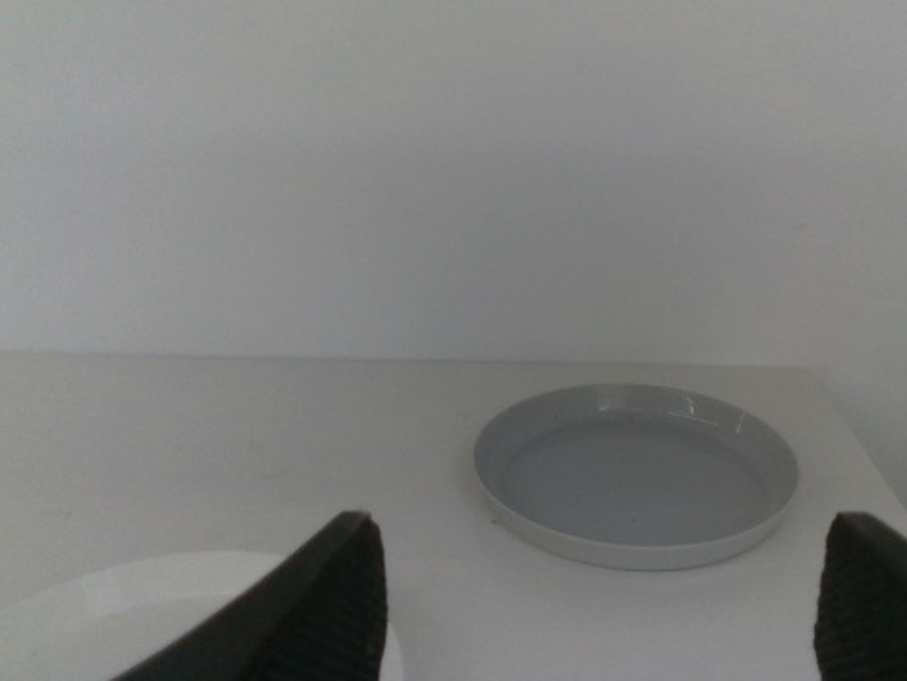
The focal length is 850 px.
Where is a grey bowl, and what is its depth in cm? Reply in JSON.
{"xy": [641, 475], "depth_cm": 50.7}
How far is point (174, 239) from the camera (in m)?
0.628
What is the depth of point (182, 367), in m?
0.639
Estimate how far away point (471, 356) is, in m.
0.660
